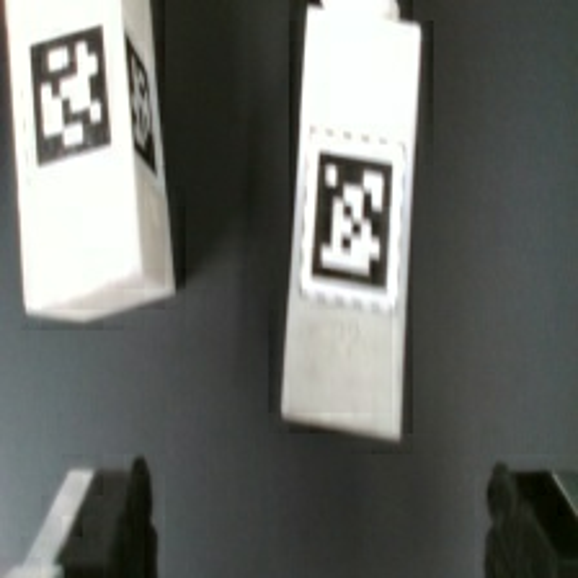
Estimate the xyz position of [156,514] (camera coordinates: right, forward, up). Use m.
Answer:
(-0.043, 0.129, -0.041)

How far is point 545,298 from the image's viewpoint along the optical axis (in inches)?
5.30

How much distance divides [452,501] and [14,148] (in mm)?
156

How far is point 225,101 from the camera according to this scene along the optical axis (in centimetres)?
13.6

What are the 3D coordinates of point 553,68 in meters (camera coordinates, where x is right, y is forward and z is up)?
(0.088, 0.139, 0.041)

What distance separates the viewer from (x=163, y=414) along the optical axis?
131 mm

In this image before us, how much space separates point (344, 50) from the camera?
10.5 centimetres

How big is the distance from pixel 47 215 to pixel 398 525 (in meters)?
0.11

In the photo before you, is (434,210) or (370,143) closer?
(370,143)

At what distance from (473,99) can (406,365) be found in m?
0.06

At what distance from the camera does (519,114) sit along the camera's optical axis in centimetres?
13.8

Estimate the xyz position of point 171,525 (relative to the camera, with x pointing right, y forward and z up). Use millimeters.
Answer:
(-38, 129, -43)

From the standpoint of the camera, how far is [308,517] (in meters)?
0.13

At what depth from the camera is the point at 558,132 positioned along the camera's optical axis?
138 mm

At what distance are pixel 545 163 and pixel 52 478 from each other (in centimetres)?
17.1

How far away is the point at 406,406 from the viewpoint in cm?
13.2

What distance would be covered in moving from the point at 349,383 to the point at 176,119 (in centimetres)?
7.7

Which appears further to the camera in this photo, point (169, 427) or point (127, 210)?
point (169, 427)

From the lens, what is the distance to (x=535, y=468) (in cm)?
13.2

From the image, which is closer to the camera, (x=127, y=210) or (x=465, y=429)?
(x=127, y=210)

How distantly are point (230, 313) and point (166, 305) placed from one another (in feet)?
0.07
